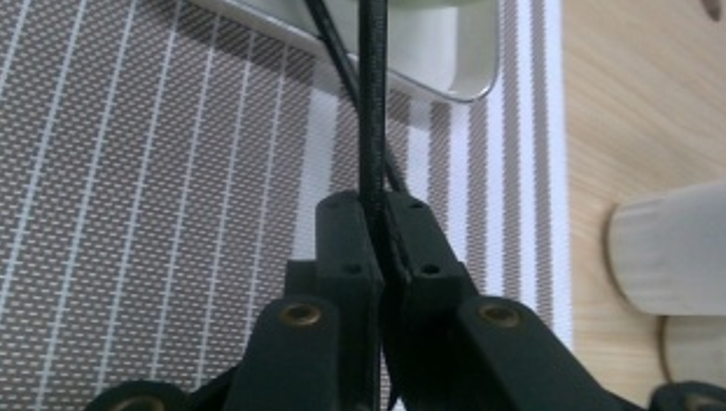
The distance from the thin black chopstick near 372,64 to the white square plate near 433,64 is 13 cm.
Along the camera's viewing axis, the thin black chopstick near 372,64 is 9 cm out.
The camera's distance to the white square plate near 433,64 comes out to 22 cm.
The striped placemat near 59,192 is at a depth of 12 cm.
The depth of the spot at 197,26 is 16 cm.
